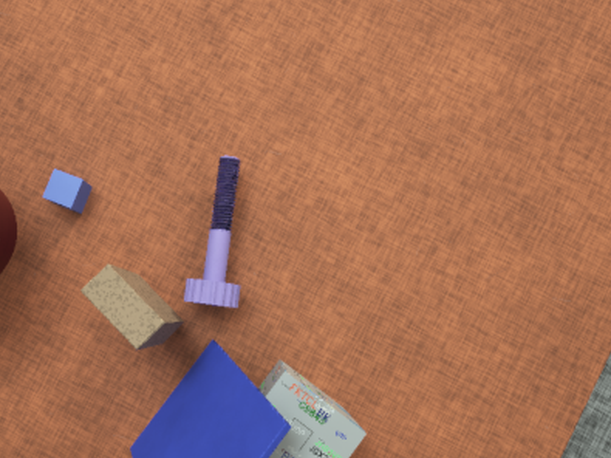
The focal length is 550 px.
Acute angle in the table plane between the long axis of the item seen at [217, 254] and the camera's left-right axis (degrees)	83
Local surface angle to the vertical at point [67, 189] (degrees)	89
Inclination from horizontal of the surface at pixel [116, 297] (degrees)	0
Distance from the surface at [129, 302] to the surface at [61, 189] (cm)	12
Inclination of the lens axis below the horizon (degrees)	80
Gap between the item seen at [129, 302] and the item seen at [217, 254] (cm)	1
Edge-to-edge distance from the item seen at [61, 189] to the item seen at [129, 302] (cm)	6
